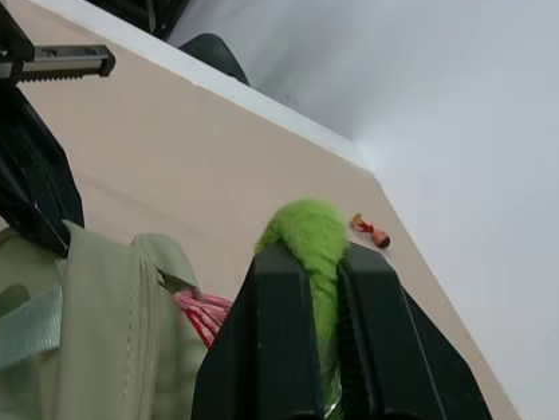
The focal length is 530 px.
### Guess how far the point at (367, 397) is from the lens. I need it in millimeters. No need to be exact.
Approx. 63 millimeters

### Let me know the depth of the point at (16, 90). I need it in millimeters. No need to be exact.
Approx. 201 millimeters

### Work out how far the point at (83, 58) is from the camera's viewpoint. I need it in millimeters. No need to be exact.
Approx. 234 millimeters

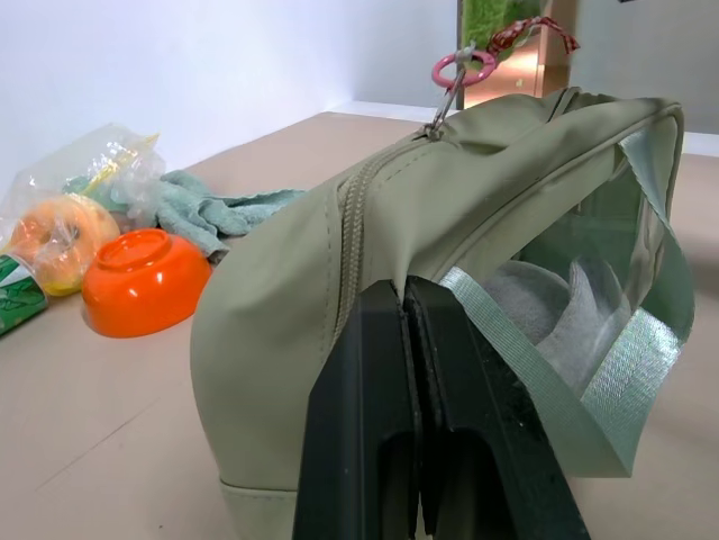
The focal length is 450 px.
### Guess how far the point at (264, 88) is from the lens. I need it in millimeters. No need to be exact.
Approx. 732 millimeters

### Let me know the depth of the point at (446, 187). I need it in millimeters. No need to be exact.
Approx. 120 millimeters

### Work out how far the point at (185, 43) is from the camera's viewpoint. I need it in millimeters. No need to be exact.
Approx. 611 millimeters

